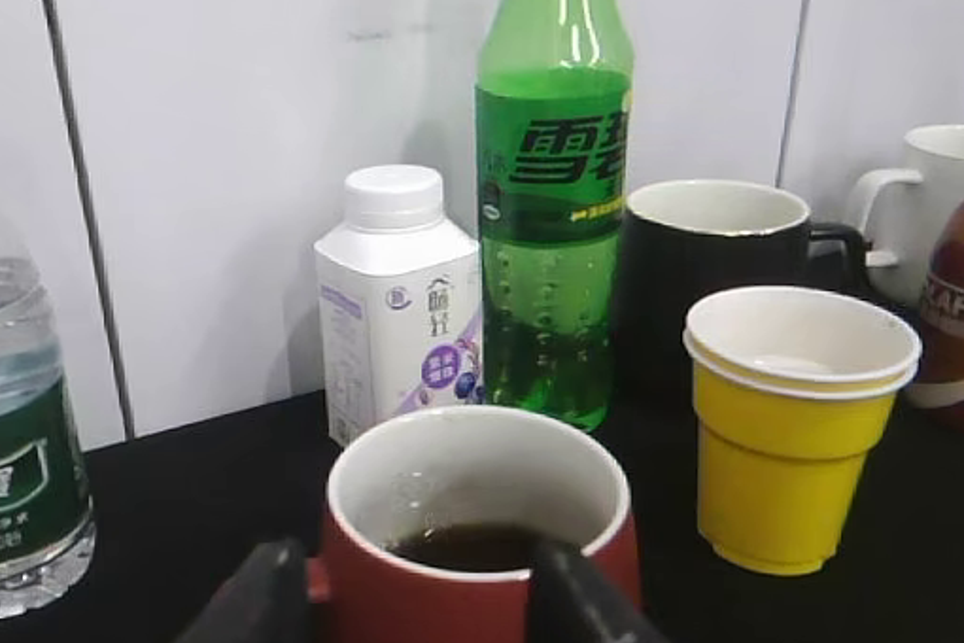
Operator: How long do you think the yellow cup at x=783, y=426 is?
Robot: 10.2 cm
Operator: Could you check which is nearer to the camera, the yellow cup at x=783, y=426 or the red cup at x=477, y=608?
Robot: the red cup
